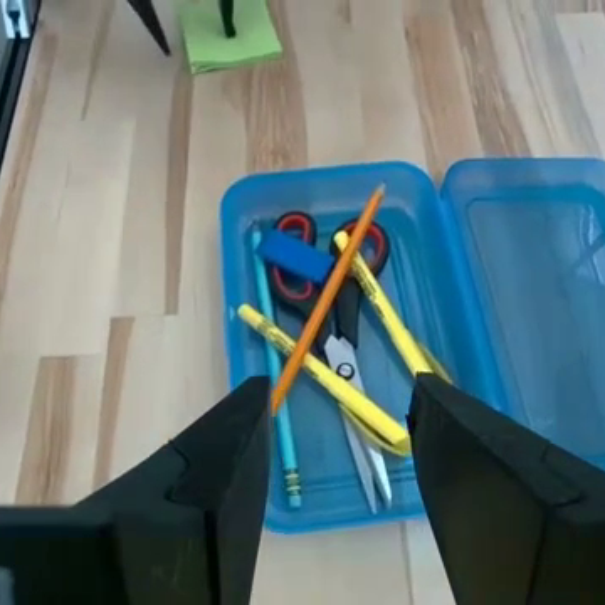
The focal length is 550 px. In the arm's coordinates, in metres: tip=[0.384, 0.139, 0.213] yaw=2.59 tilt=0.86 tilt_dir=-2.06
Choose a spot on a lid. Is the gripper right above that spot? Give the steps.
Lid: at (583, 311)
Spot straight below the gripper: (336, 522)
Offset right in the image ~ 0.164 m
Offset up in the image ~ 0.129 m
Image right, in the arm's axes = (cos(yaw), sin(yaw)) = (cos(2.59), sin(2.59)) = (-0.852, 0.524)
Image up, in the arm's axes = (-sin(yaw), cos(yaw)) = (-0.524, -0.852)
Move = offset right * image right + offset up * image up = 0.164 * (-0.852, 0.524) + 0.129 * (-0.524, -0.852) = (-0.207, -0.024) m
New position = tip + move = (0.384, 0.139) + (-0.207, -0.024) = (0.177, 0.115) m
Distance to move = sqrt((-0.207)**2 + (-0.024)**2) = 0.208 m
Lined up (within 0.02 m)? 0.208 >= 0.02, so no
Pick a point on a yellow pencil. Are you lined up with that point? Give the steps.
Yellow pencil: at (390, 431)
Spot straight below the gripper: (336, 522)
Offset right in the image ~ 0.032 m
Offset up in the image ~ 0.048 m
Image right, in the arm's axes = (cos(yaw), sin(yaw)) = (cos(2.59), sin(2.59)) = (-0.852, 0.524)
Image up, in the arm's axes = (-sin(yaw), cos(yaw)) = (-0.524, -0.852)
Move = offset right * image right + offset up * image up = 0.032 * (-0.852, 0.524) + 0.048 * (-0.524, -0.852) = (-0.052, -0.024) m
New position = tip + move = (0.384, 0.139) + (-0.052, -0.024) = (0.332, 0.115) m
Distance to move = sqrt((-0.052)**2 + (-0.024)**2) = 0.057 m
Lined up (within 0.02 m)? 0.057 >= 0.02, so no
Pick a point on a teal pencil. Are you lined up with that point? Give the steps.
Teal pencil: at (286, 439)
Spot straight below the gripper: (336, 522)
Offset right in the image ~ -0.028 m
Offset up in the image ~ 0.045 m
Image right, in the arm's axes = (cos(yaw), sin(yaw)) = (cos(2.59), sin(2.59)) = (-0.852, 0.524)
Image up, in the arm's axes = (-sin(yaw), cos(yaw)) = (-0.524, -0.852)
Move = offset right * image right + offset up * image up = -0.028 * (-0.852, 0.524) + 0.045 * (-0.524, -0.852) = (0.000, -0.053) m
New position = tip + move = (0.384, 0.139) + (0.000, -0.053) = (0.384, 0.086) m
Distance to move = sqrt(0.000**2 + (-0.053)**2) = 0.053 m
Lined up (within 0.02 m)? 0.053 >= 0.02, so no
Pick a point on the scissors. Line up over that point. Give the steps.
Scissors: at (296, 291)
Spot straight below the gripper: (336, 522)
Offset right in the image ~ -0.022 m
Offset up in the image ~ 0.138 m
Image right, in the arm's axes = (cos(yaw), sin(yaw)) = (cos(2.59), sin(2.59)) = (-0.852, 0.524)
Image up, in the arm's axes = (-sin(yaw), cos(yaw)) = (-0.524, -0.852)
Move = offset right * image right + offset up * image up = -0.022 * (-0.852, 0.524) + 0.138 * (-0.524, -0.852) = (-0.054, -0.129) m
New position = tip + move = (0.384, 0.139) + (-0.054, -0.129) = (0.330, 0.010) m
Distance to move = sqrt((-0.054)**2 + (-0.129)**2) = 0.140 m
Lined up before the move (within 0.02 m)? 0.140 >= 0.02, so no
